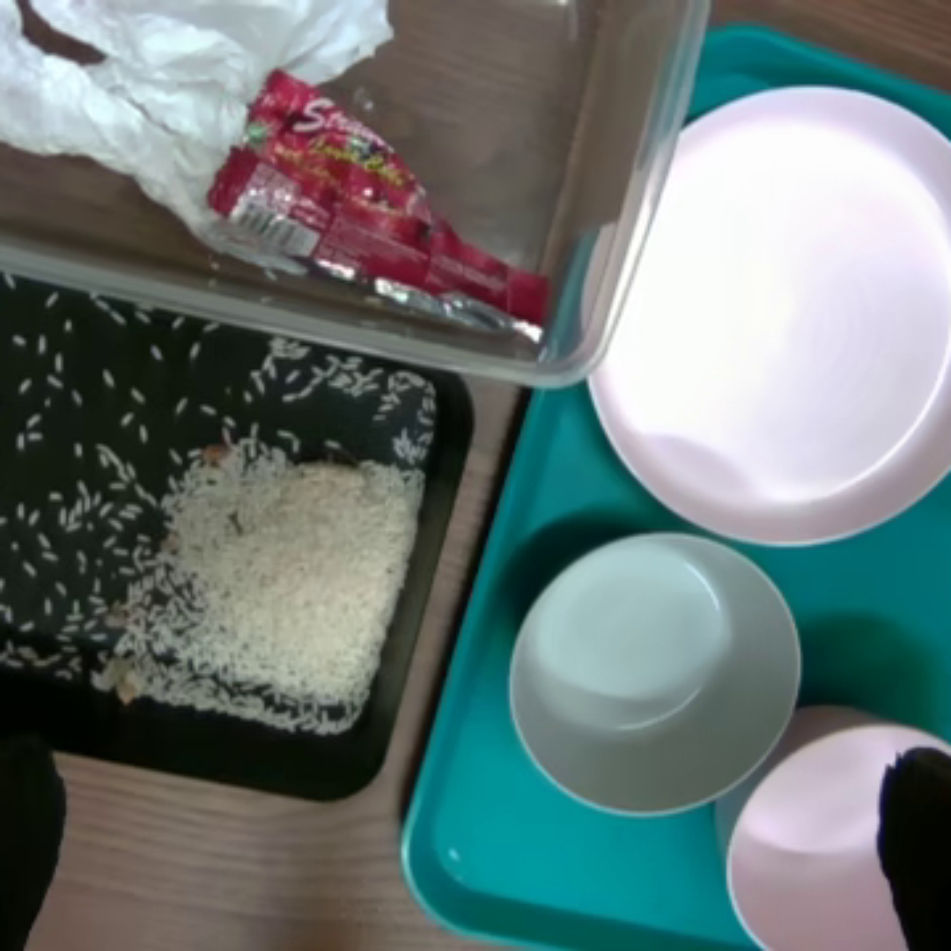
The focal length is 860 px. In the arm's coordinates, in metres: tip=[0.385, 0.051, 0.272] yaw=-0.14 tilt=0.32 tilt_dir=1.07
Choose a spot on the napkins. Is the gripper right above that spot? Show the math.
Napkins: at (130, 64)
Where the gripper would land: (398, 459)
Error right in the picture ≈ -0.092 m
Error up in the picture ≈ 0.144 m
Picture right, in the arm's axes = (cos(yaw), sin(yaw)) = (cos(-0.14), sin(-0.14)) = (0.990, -0.140)
Picture up, in the arm's axes = (-sin(yaw), cos(yaw)) = (0.140, 0.990)
Move = error right · picture right + error up · picture up = -0.092 · (0.990, -0.140) + 0.144 · (0.140, 0.990) = (-0.071, 0.155) m
Goal = tip + move = (0.385, 0.051) + (-0.071, 0.155) = (0.314, 0.206) m
Distance to move = √((-0.071)² + 0.155²) = 0.170 m
Lined up (within 0.02 m)? 0.170 ≥ 0.02, so no
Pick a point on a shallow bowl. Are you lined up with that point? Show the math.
Shallow bowl: at (820, 833)
Where the gripper would land: (398, 459)
Error right in the picture ≈ 0.194 m
Error up in the picture ≈ -0.175 m
Picture right, in the arm's axes = (cos(yaw), sin(yaw)) = (cos(-0.14), sin(-0.14)) = (0.990, -0.140)
Picture up, in the arm's axes = (-sin(yaw), cos(yaw)) = (0.140, 0.990)
Move = error right · picture right + error up · picture up = 0.194 · (0.990, -0.140) + (-0.175) · (0.140, 0.990) = (0.168, -0.200) m
Goal = tip + move = (0.385, 0.051) + (0.168, -0.200) = (0.553, -0.149) m
Distance to move = √(0.168² + (-0.200)²) = 0.261 m
Lined up (within 0.02 m)? 0.261 ≥ 0.02, so no
